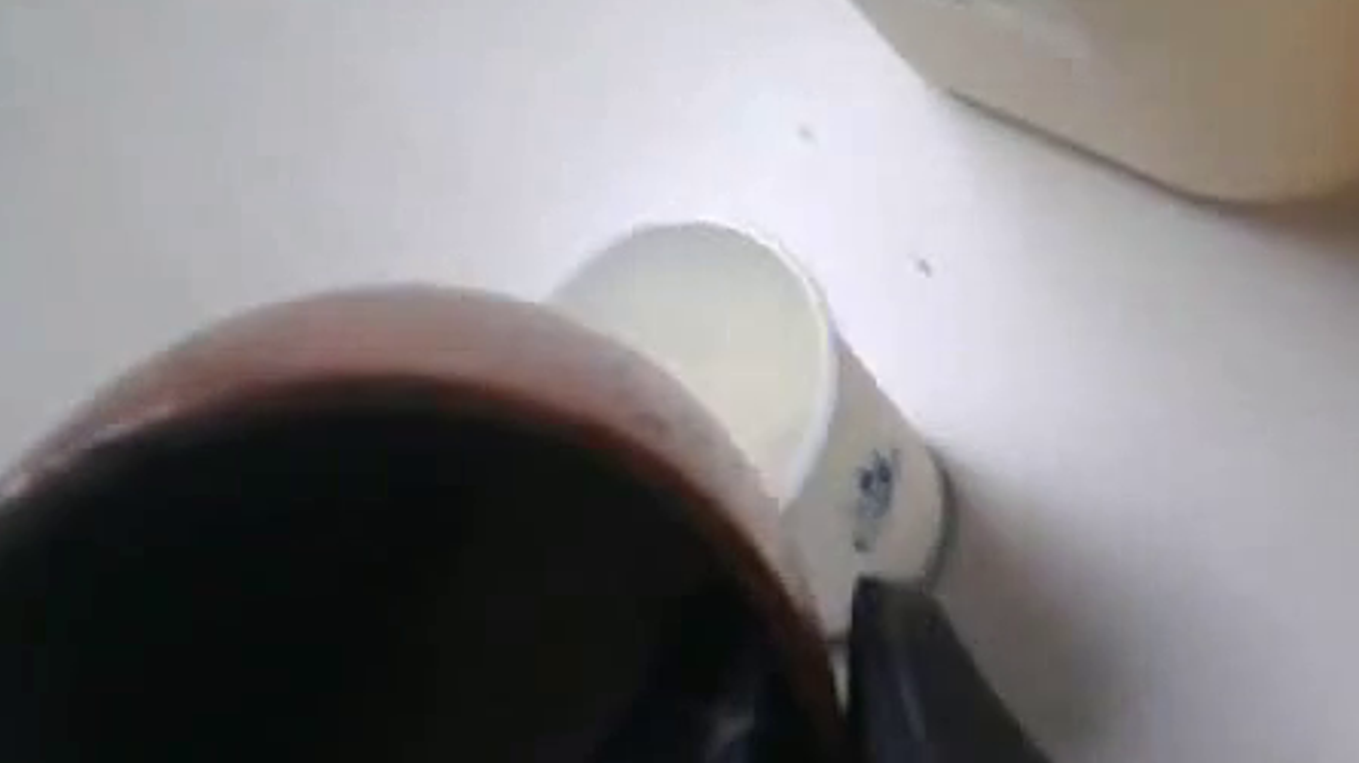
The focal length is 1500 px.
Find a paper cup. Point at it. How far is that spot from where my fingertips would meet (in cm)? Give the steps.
Where the fingertips would meet: at (816, 685), depth ≈ 12.0 cm
Paper cup: at (761, 346), depth ≈ 32.0 cm
Forward = object depth − fingertip depth = 32.0 − 12.0 = 20.0 cm
Right of the fingertips ≈ -1.3 cm
Down from the fingertips ≈ -1.9 cm
Total distance = √(forward² + right² + down²) = √(20.0² + (-1.3)² + (-1.9)²) = 20.1 cm
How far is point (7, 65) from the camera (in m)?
0.606
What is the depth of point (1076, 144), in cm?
36.6
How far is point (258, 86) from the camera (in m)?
0.525
